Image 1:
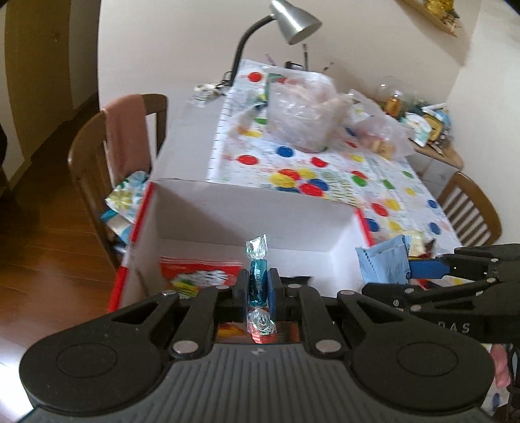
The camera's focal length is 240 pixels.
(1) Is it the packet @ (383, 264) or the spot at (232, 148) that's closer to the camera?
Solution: the packet @ (383, 264)
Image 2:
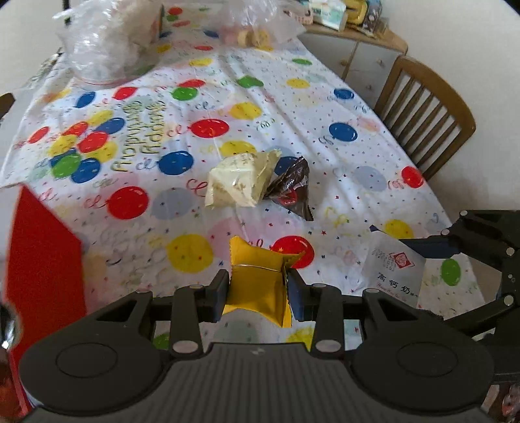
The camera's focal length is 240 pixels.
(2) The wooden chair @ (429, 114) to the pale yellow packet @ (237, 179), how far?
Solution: 92.2 centimetres
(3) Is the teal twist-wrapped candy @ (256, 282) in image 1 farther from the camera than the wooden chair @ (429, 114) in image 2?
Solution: no
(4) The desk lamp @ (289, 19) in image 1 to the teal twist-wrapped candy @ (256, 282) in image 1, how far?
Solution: 74.1 centimetres
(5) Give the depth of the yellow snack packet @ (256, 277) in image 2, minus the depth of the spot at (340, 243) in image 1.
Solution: -20.6 centimetres
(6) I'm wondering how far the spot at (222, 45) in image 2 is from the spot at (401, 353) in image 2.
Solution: 59.5 centimetres
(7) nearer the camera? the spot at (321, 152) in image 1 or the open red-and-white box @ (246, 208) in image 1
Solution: the open red-and-white box @ (246, 208) in image 1
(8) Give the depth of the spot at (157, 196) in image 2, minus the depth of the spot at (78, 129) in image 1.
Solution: -145.4 centimetres
